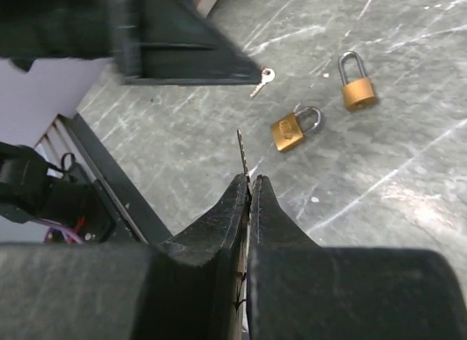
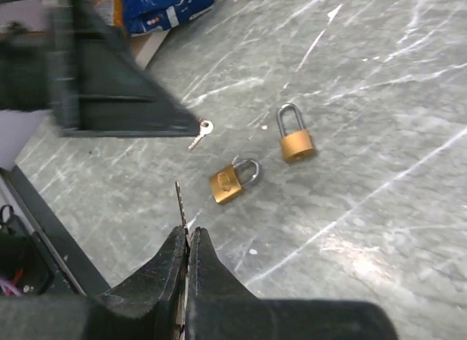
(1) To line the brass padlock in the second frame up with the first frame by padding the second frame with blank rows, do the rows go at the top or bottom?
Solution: bottom
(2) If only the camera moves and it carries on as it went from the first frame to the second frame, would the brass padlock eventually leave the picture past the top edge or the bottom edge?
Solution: the bottom edge
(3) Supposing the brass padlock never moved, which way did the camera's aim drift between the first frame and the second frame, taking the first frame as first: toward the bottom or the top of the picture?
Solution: the top
